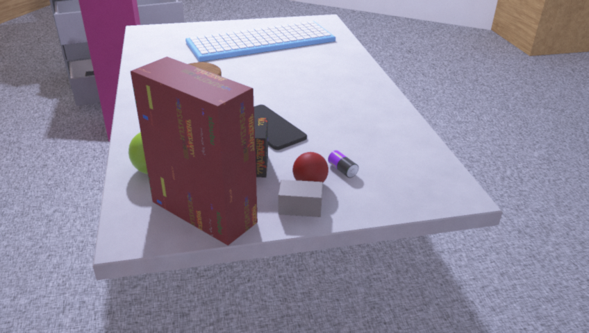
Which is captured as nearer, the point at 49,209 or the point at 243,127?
the point at 243,127

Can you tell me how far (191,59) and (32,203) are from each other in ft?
3.006

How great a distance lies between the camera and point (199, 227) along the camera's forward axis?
0.753 meters

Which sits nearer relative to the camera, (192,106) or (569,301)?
(192,106)

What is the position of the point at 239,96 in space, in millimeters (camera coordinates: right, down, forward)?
(-66, -84, 631)

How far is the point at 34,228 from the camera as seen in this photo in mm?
1686

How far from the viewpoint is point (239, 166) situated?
683 mm

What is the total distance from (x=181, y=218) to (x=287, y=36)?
71.3 cm

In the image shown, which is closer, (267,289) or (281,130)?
(281,130)

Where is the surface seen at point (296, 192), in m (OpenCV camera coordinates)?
(0.004, 0.038, 0.771)

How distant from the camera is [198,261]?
2.391 feet

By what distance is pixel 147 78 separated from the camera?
2.188 feet

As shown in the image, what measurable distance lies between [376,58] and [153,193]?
88.94 inches

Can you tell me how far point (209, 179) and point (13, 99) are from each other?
2105 millimetres

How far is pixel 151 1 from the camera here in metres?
2.480

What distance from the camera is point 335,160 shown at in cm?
87.1

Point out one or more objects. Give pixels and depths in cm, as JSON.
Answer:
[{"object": "block", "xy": [300, 198], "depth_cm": 76.4}, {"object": "box", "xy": [198, 146], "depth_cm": 66.4}, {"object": "ball", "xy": [310, 167], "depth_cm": 80.5}, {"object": "battery", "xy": [343, 164], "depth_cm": 85.9}]

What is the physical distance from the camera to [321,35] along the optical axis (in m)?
1.349
